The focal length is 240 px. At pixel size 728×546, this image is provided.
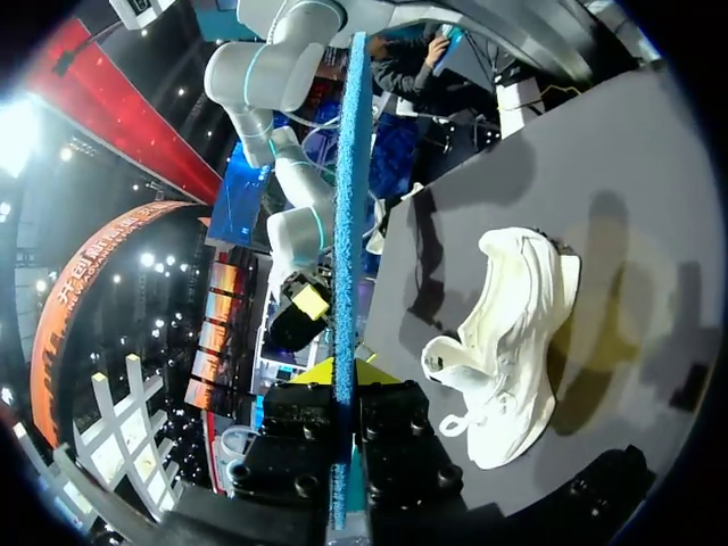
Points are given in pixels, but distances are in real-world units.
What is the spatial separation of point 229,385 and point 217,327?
1688 millimetres

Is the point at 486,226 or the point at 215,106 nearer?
the point at 486,226

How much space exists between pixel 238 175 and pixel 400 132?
6.010ft

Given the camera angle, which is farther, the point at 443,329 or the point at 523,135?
the point at 443,329

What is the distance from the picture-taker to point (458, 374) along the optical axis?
171mm

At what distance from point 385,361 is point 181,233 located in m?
5.766

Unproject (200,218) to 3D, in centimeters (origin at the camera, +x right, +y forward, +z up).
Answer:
(-372.6, 483.4, 128.0)

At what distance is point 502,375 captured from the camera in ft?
0.564

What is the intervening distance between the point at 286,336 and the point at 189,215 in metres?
5.928

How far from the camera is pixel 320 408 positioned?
0.231 feet

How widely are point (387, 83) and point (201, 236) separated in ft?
19.493

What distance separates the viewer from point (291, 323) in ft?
1.098

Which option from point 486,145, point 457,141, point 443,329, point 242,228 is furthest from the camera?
point 242,228

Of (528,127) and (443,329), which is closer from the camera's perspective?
(528,127)

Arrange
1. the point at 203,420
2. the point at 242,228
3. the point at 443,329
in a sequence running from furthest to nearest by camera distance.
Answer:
the point at 203,420 > the point at 242,228 > the point at 443,329

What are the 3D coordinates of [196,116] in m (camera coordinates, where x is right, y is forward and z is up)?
(-3.459, 3.533, 3.373)

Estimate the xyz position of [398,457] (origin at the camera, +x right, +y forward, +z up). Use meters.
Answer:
(0.013, 0.054, -0.054)

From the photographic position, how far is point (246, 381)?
18.497 ft

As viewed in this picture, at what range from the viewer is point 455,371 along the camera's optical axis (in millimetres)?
170

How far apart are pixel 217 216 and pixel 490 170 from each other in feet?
8.077

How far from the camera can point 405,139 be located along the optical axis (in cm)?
238.4

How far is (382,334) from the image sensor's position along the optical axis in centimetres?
79.0

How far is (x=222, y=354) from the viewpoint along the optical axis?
549.2cm
